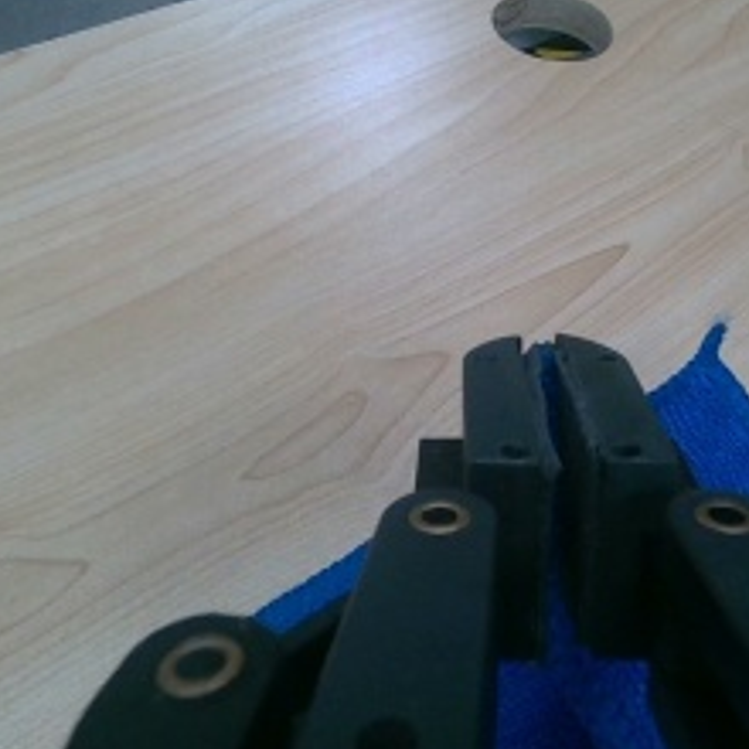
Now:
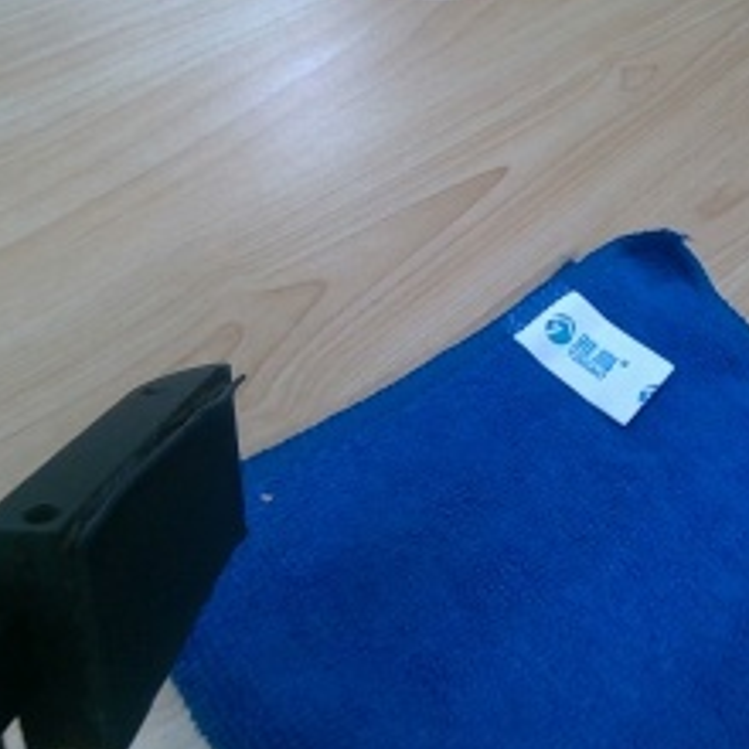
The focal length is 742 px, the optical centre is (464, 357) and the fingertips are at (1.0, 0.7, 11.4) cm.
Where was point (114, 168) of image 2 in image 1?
[245, 222]
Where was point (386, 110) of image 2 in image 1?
[509, 177]
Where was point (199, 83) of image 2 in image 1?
[328, 139]
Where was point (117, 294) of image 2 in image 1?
[246, 352]
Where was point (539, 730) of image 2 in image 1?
out of view
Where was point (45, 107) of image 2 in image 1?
[183, 156]
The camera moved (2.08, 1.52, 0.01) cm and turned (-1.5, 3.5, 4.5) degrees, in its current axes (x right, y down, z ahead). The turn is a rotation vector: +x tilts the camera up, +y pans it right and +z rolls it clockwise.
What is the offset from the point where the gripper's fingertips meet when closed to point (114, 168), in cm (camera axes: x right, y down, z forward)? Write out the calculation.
In image 1: (245, 222)
Lens distortion: small
Corrected for the turn = (245, 222) rotated by (1.5, -3.5, -4.5) degrees = (183, 219)
Disparity in x = 183 - 114 = 69 px
Pixels from centre = 183 - 464 = -281 px
Depth = (focal length * move right - pixels from centre * move ahead) / disparity = (742 * 2.08 - (-281) * 0.01) / 69 = (1543.36 - (-2.81)) / 69 = 1546.17 / 69 = 22.4 cm
Right of the camera = (x - centre x) * depth / focal length = (114 - 464) * 22.4 / 742 = -10.6 cm
Down from the camera = (y - centre y) * depth / focal length = (168 - 357) * 22.4 / 742 = -5.7 cm
Offset = (right, down, depth) - fingertips = (-10.6, -5.7, 22.4) - (1.0, 0.7, 11.4) = (-11.6, -6.4, 11.0) cm
Would closing now pinch that exact spot? no
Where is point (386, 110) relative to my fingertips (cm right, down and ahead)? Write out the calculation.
In image 1: (509, 177)
Lens distortion: small
Corrected for the turn = (509, 177) rotated by (1.5, -3.5, -4.5) degrees = (449, 155)
Disparity in x = 449 - 386 = 63 px
Pixels from centre = 449 - 464 = -15 px
Depth = (focal length * move right - pixels from centre * move ahead) / disparity = (742 * 2.08 - (-15) * 0.01) / 63 = (1543.36 - (-0.15)) / 63 = 1543.51 / 63 = 24.5 cm
Right of the camera = (x - centre x) * depth / focal length = (386 - 464) * 24.5 / 742 = -2.6 cm
Down from the camera = (y - centre y) * depth / focal length = (110 - 357) * 24.5 / 742 = -8.2 cm
Offset = (right, down, depth) - fingertips = (-2.6, -8.2, 24.5) - (1.0, 0.7, 11.4) = (-3.6, -8.9, 13.1) cm
Would closing now pinch that exact spot? no
